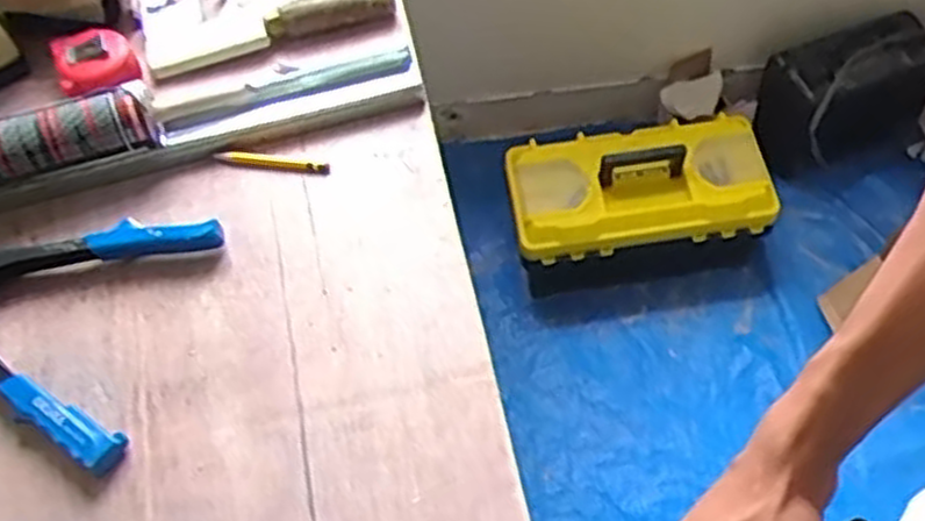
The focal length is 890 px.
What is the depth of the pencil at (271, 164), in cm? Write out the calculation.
Edges: (213, 156), (330, 169)
Actual size across the line of sight ≈ 9.7 cm
Apparent size = √((330 - 213)² + (169 - 156)²) = 118 px
Distance = focal length · actual size / apparent size = 890 · 9.7 / 118 = 73.2 cm
